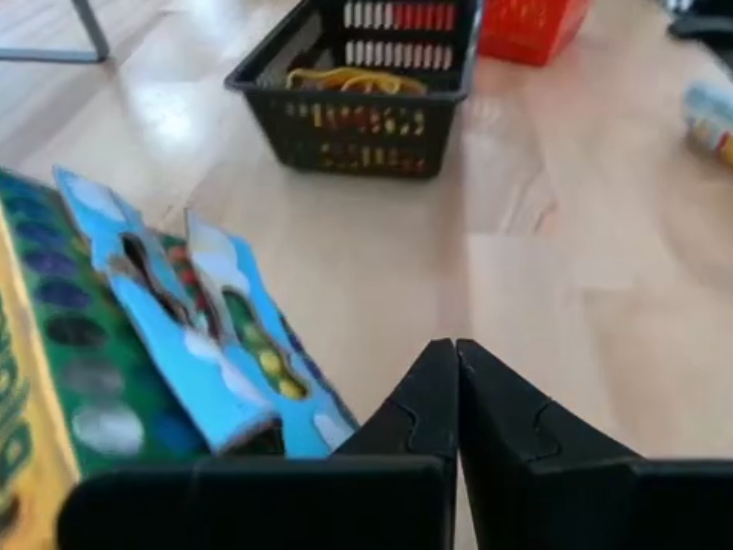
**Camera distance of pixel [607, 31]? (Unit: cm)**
Pixel [607, 31] sits about 40.8 cm away.

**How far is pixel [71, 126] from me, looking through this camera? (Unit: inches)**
About 13.3 in.

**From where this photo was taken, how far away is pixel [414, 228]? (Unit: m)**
Maybe 0.239 m.

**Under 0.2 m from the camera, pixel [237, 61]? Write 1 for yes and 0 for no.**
0

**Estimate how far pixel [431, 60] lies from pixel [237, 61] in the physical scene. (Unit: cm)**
About 15.5 cm.

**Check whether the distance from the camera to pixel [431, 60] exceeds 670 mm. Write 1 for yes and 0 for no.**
0

